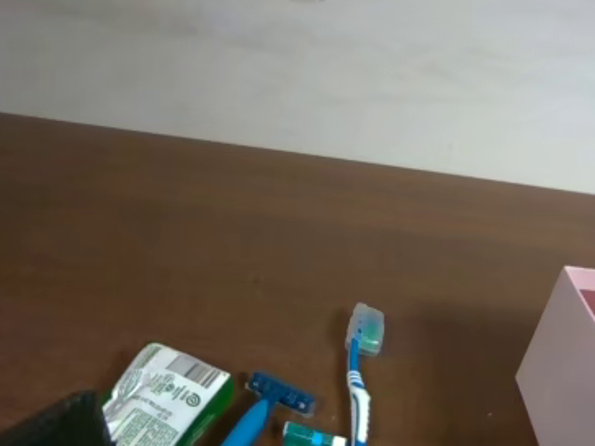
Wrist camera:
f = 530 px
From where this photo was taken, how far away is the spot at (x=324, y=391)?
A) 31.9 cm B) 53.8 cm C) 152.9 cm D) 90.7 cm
A
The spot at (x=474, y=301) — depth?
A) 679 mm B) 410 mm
B
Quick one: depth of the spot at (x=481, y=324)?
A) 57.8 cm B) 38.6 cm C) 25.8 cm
B
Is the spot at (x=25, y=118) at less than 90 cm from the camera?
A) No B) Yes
B
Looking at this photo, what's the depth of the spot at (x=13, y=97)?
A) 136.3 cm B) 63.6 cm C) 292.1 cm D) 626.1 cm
B
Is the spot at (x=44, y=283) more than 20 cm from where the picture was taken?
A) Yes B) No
A
